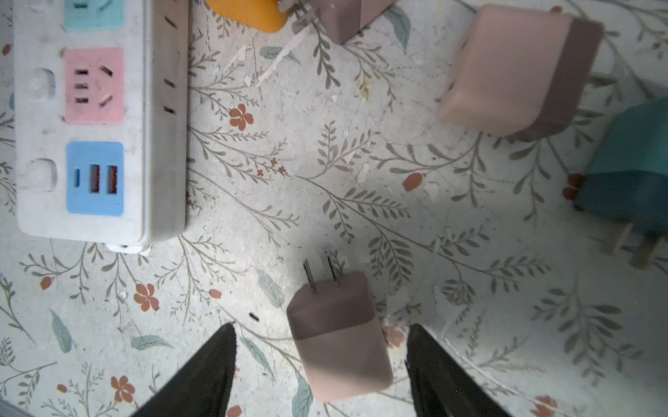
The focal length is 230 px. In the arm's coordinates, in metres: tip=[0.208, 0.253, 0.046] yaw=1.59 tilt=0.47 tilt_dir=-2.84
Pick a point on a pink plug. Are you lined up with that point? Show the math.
Pink plug: pixel (339, 339)
Going straight down, the gripper lands at: (328, 322)
Offset right in the image ≈ 0.005 m
Offset up in the image ≈ -0.007 m
Image right, in the arm's axes = (cos(yaw), sin(yaw)) = (cos(1.59), sin(1.59)) = (-0.019, 1.000)
Image up, in the arm's axes = (-sin(yaw), cos(yaw)) = (-1.000, -0.019)
Move = offset right × image right + offset up × image up = 0.005 × (-0.019, 1.000) + (-0.007) × (-1.000, -0.019) = (0.007, 0.005) m
Target = tip + move = (0.208, 0.253) + (0.007, 0.005) = (0.215, 0.258) m
Length of the move = √(0.007² + 0.005²) = 0.009 m
Lined up (within 0.02 m)? 0.009 < 0.02, so yes
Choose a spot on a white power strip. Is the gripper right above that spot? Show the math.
White power strip: pixel (159, 144)
Going straight down, the gripper lands at: (328, 322)
Offset right in the image ≈ -0.089 m
Offset up in the image ≈ 0.079 m
Image right, in the arm's axes = (cos(yaw), sin(yaw)) = (cos(1.59), sin(1.59)) = (-0.019, 1.000)
Image up, in the arm's axes = (-sin(yaw), cos(yaw)) = (-1.000, -0.019)
Move = offset right × image right + offset up × image up = -0.089 × (-0.019, 1.000) + 0.079 × (-1.000, -0.019) = (-0.077, -0.091) m
Target = tip + move = (0.208, 0.253) + (-0.077, -0.091) = (0.131, 0.162) m
Length of the move = √((-0.077)² + (-0.091)²) = 0.119 m
Lined up (within 0.02 m)? 0.119 ≥ 0.02, so no
